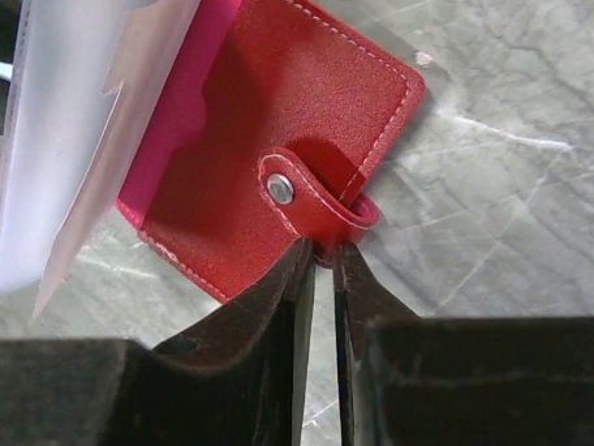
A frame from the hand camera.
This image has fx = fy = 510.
fingertips to the red card holder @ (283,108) along approach axis: 4 centimetres
